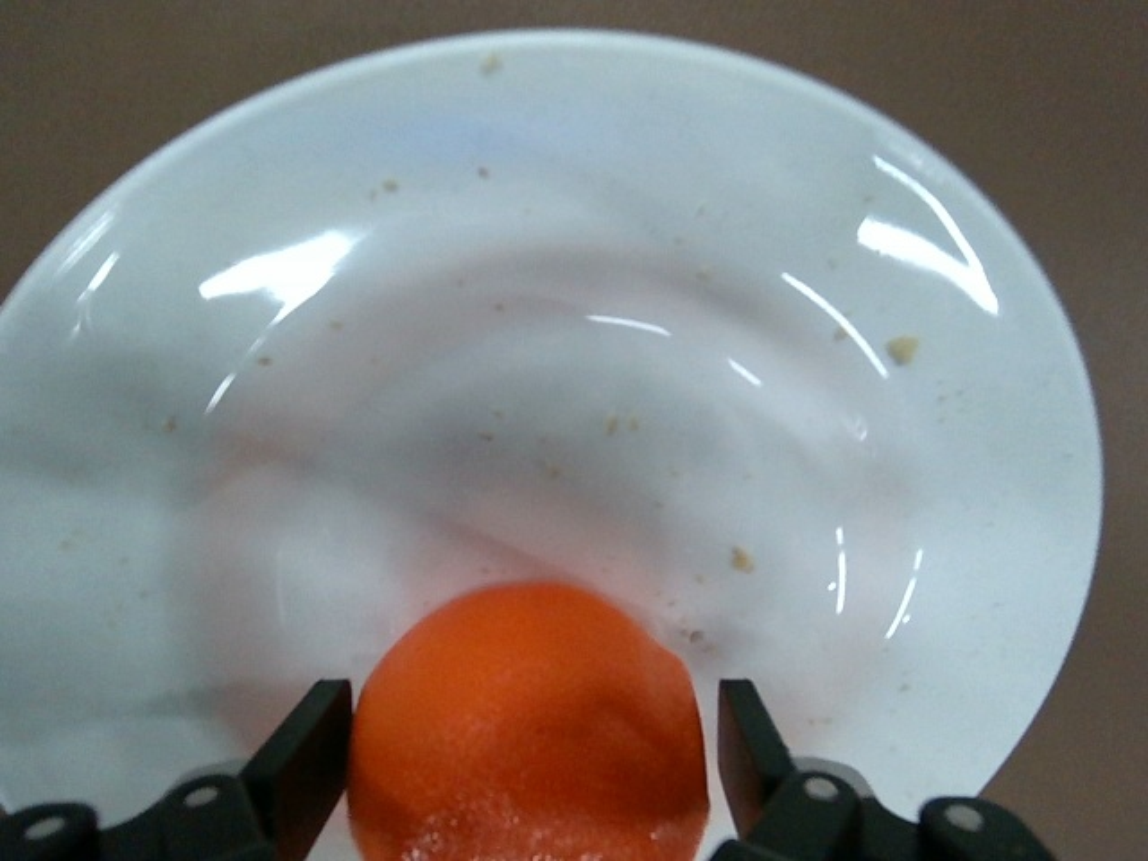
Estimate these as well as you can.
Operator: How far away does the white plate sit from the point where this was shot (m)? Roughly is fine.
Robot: about 0.14m
